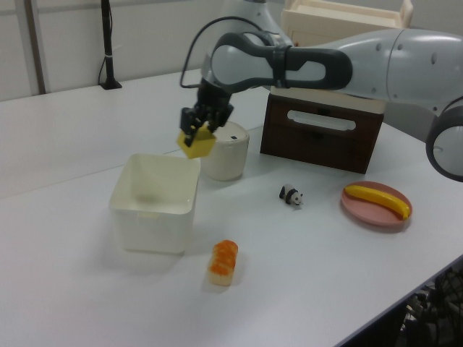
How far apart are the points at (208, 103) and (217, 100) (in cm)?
2.0
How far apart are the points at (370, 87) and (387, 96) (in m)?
0.030
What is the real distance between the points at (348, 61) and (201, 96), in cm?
36.9
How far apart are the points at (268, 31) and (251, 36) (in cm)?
5.6
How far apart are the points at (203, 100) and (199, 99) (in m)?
0.013
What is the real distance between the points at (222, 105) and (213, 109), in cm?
3.9
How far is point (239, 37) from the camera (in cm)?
74.4
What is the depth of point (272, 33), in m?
0.811
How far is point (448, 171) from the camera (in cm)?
59.2
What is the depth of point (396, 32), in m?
0.660
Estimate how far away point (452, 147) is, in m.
0.570
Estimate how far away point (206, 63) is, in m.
0.898
